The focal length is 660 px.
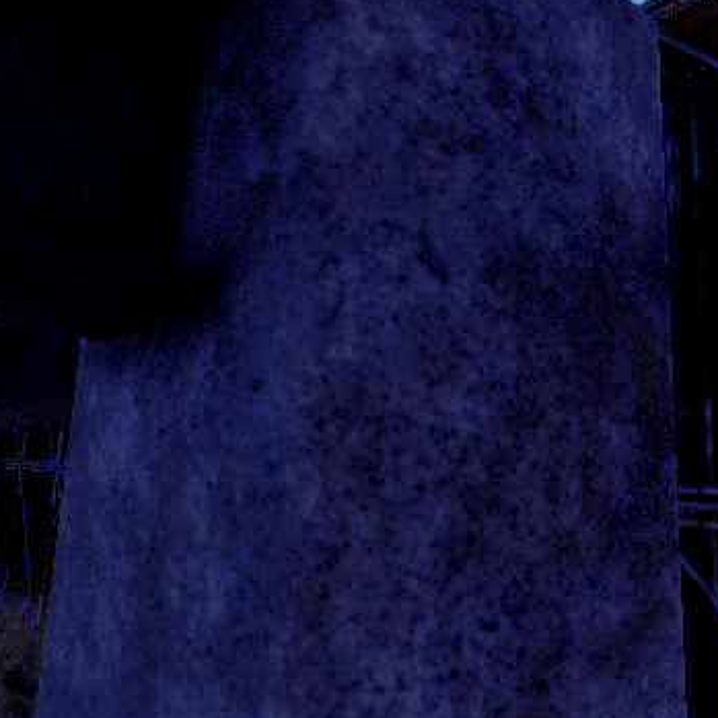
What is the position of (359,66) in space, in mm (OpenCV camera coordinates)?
(2, -263, 591)

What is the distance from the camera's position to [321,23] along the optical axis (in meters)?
0.57

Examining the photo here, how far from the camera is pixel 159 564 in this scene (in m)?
0.67

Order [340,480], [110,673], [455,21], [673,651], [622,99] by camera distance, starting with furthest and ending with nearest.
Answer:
[622,99] → [673,651] → [110,673] → [455,21] → [340,480]

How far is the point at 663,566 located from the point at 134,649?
628 millimetres

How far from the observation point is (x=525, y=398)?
684mm

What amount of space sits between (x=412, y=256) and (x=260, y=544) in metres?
0.28

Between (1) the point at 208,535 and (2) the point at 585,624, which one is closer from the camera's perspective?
(1) the point at 208,535

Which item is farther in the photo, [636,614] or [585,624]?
[636,614]

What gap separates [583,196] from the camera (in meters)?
0.79

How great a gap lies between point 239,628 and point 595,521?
1.38 feet

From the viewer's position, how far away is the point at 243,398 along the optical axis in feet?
1.90

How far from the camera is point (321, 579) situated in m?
0.51

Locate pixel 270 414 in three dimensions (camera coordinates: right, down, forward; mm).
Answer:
(-69, 44, 538)

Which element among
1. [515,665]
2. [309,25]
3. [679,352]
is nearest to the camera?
[309,25]

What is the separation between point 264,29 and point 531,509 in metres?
0.55

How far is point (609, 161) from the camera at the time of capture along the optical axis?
2.76 feet

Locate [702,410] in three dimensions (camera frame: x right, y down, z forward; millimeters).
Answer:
(3285, 490, 6017)

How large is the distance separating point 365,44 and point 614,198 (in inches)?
16.3

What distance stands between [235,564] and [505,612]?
0.27 m

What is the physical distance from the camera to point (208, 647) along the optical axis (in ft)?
1.87

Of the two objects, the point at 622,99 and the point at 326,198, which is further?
the point at 622,99

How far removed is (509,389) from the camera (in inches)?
26.4
